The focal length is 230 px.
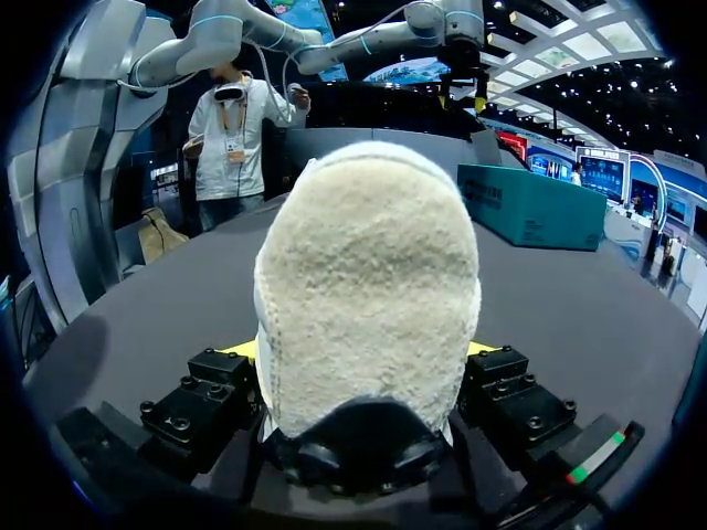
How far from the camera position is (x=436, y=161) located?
2.321 meters

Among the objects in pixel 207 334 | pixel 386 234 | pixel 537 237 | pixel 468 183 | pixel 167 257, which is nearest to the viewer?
pixel 386 234

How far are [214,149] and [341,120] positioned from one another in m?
1.797

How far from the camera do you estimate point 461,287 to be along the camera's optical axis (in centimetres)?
5.8

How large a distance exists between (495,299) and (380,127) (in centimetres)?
257.0

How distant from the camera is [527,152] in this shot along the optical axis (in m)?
3.670

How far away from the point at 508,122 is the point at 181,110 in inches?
222.65

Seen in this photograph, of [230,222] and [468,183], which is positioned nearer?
[230,222]

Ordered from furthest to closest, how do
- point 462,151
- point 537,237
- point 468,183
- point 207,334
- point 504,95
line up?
point 504,95, point 462,151, point 468,183, point 537,237, point 207,334

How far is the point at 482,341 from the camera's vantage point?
15.4 cm

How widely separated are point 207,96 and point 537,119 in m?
5.972

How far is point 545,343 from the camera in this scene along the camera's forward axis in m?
0.138

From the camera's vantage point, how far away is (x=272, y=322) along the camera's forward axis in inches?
2.15

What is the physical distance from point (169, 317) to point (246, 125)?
43.88 inches

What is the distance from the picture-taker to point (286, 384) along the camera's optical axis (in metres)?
0.054

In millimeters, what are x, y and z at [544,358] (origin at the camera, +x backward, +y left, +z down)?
(-125, -143, 80)

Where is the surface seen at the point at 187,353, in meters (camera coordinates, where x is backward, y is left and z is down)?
(-0.129, 0.128, 0.074)

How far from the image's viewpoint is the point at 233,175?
98.6cm

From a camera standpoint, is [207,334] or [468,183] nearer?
[207,334]

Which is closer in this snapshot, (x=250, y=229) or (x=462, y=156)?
(x=250, y=229)

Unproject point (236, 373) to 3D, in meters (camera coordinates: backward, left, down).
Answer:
(-0.065, 0.042, 0.041)

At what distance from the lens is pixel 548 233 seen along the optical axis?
0.342m

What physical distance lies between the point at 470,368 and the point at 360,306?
2.24 inches
